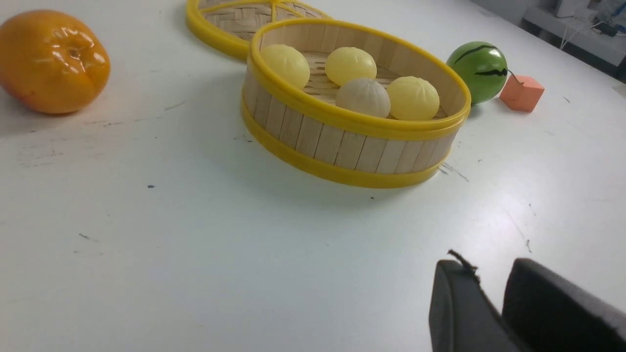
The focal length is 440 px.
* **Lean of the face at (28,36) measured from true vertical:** 49°
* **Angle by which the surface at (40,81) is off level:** 86°
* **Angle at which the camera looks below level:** 37°
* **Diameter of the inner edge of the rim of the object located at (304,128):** 8.2 inches
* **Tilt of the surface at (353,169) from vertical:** 2°
